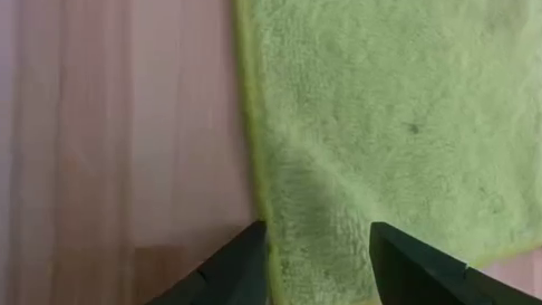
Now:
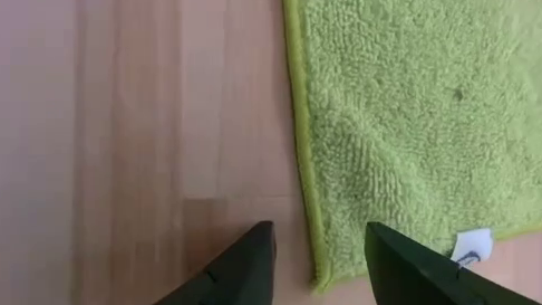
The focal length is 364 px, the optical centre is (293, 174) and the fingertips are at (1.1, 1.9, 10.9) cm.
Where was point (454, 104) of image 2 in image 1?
[410, 138]
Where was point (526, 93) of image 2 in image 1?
[479, 126]
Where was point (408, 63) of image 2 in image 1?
[364, 99]
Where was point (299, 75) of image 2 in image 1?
[255, 114]
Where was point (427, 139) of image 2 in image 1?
[385, 173]
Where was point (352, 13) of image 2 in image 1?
[308, 51]
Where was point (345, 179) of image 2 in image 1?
[304, 216]
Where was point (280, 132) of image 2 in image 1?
[238, 170]
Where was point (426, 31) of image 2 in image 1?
[381, 68]
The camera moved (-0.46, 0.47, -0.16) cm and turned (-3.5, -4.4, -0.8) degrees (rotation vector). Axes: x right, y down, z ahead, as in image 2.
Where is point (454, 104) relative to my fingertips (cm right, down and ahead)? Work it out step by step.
Same point in image 1: (410, 138)
Lens distortion: small
With the camera's turn undone = (410, 138) rotated by (3.5, 4.4, 0.8) degrees = (443, 116)
Shift in y = 116 - 104 = 12 px
Pixels from centre = 116 - 174 = -58 px
Depth = (focal length × move down - pixels from centre × move ahead) / shift = (364 × 0.47 - (-58) × (-0.16)) / 12 = (171.08 - 9.28) / 12 = 161.8 / 12 = 13.5 cm
Right of the camera = (x - centre x) × depth / focal length = (454 - 293) × 13.5 / 364 = 6.0 cm
Down from the camera = (y - centre y) × depth / focal length = (104 - 174) × 13.5 / 364 = -2.6 cm
From the fingertips = (right, down, depth) - fingertips = (6.0, -2.6, 13.5) - (1.1, 1.9, 10.9) = (4.9, -4.5, 2.6) cm
Is that point where the fingertips would close? no
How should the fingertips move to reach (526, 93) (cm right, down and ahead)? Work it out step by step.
Same point in image 1: (479, 126)
Lens distortion: small
With the camera's turn undone = (479, 126) rotated by (3.5, 4.4, 0.8) degrees = (519, 103)
Shift in y = 103 - 93 = 10 px
Pixels from centre = 103 - 174 = -71 px
Depth = (focal length × move down - pixels from centre × move ahead) / shift = (364 × 0.47 - (-71) × (-0.16)) / 10 = (171.08 - 11.36) / 10 = 159.72 / 10 = 16.0 cm
Right of the camera ≈ 10.4 cm
Down from the camera ≈ -3.6 cm
From the fingertips = (right, down, depth) - fingertips = (10.4, -3.6, 16.0) - (1.1, 1.9, 10.9) = (9.3, -5.5, 5.1) cm
Is that point where the fingertips would close? no
